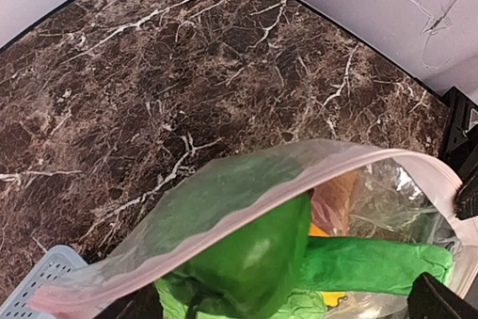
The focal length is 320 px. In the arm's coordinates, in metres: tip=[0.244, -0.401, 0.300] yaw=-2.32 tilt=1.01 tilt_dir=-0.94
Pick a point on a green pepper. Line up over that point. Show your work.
Green pepper: pixel (242, 279)
Where the gripper would land: (261, 300)
Error right in the image ≈ -0.010 m
Error up in the image ≈ 0.008 m
Image right, in the arm's axes = (cos(yaw), sin(yaw)) = (cos(-2.32), sin(-2.32)) = (-0.681, -0.732)
Image up, in the arm's axes = (-sin(yaw), cos(yaw)) = (0.732, -0.681)
Move = error right * image right + error up * image up = -0.010 * (-0.681, -0.732) + 0.008 * (0.732, -0.681) = (0.013, 0.002) m
Target = tip + move = (0.244, -0.401) + (0.013, 0.002) = (0.257, -0.399) m
Distance to move = sqrt(0.013^2 + 0.002^2) = 0.013 m
Lined up before moving (within 0.02 m)? 0.013 < 0.02, so yes
